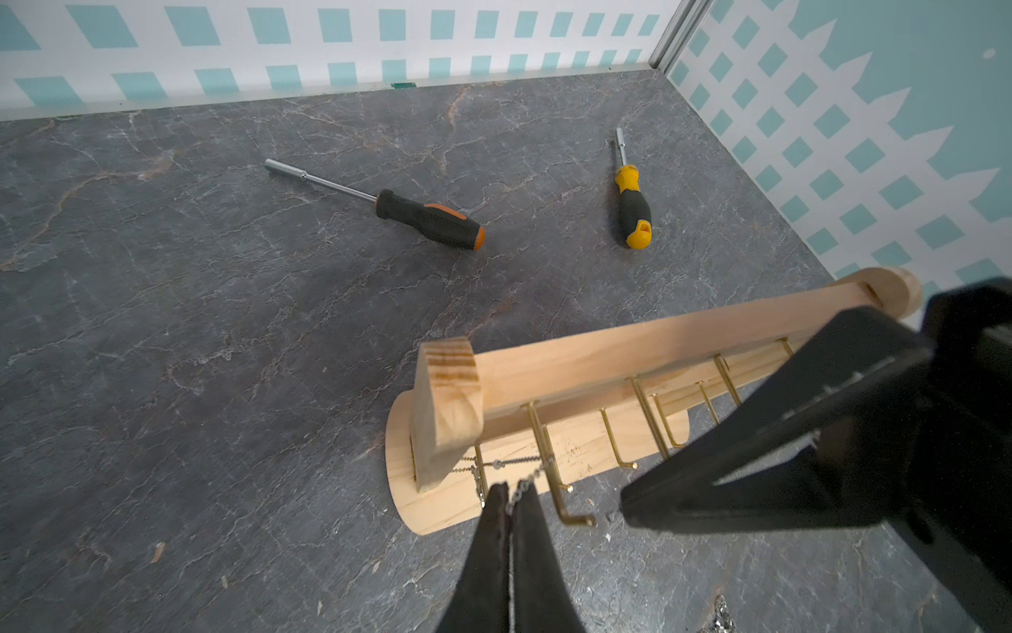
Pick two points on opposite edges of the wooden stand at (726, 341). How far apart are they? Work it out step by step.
Actual size ≈ 29.7 cm
Edge pixels: (385, 451), (916, 280)
Size in pixels = √((916 − 385)² + (451 − 280)²) = 558 px
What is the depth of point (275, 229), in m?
0.295
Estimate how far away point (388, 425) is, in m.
0.248
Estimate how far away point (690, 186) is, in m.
0.487
